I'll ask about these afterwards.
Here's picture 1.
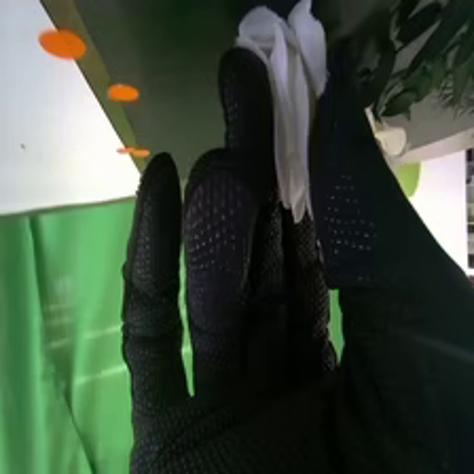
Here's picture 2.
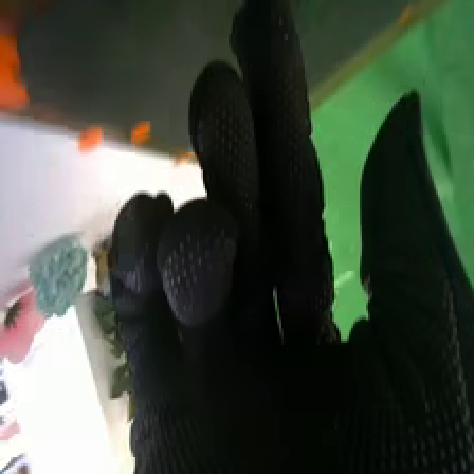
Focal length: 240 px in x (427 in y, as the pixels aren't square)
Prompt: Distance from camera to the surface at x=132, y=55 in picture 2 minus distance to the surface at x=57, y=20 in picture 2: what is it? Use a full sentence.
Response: The depth gap between the surface at x=57, y=20 in picture 2 and the farther surface at x=132, y=55 in picture 2 is 1.1 inches.

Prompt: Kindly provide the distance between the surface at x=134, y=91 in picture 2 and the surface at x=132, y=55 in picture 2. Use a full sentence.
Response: The straight-line distance between the surface at x=134, y=91 in picture 2 and the surface at x=132, y=55 in picture 2 is 0.7 inches.

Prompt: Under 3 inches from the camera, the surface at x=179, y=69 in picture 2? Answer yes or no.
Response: no

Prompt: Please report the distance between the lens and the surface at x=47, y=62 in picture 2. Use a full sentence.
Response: Looking through the camera, the surface at x=47, y=62 in picture 2 is about 3.6 inches away.

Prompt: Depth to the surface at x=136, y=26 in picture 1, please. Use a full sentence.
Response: The surface at x=136, y=26 in picture 1 appears at a camera distance of 3.7 inches.

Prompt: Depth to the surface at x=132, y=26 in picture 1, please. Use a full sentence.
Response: The depth of the surface at x=132, y=26 in picture 1 is 3.7 inches.

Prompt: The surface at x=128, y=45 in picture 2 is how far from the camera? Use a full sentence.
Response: Seen from the camera, the surface at x=128, y=45 in picture 2 lies at a depth of 4.1 inches.

